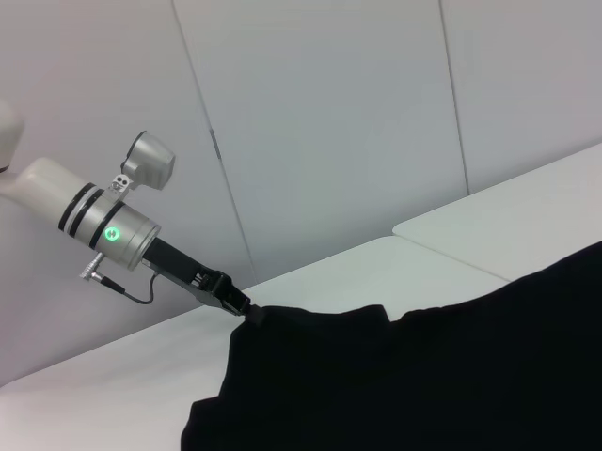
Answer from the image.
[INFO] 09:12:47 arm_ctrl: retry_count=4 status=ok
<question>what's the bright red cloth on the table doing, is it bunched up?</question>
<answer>the cloth is black, not red, and it looks bunched up</answer>
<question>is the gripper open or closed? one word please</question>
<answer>closed</answer>
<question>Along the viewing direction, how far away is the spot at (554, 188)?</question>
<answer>about 0.870 m</answer>
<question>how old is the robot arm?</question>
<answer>can't tell from a photo</answer>
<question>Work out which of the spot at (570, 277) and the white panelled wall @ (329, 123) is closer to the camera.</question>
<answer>the spot at (570, 277)</answer>
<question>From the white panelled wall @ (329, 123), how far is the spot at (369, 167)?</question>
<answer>about 0.098 m</answer>
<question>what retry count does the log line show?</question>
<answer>4 retries</answer>
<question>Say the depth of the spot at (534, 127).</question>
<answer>about 0.966 m</answer>
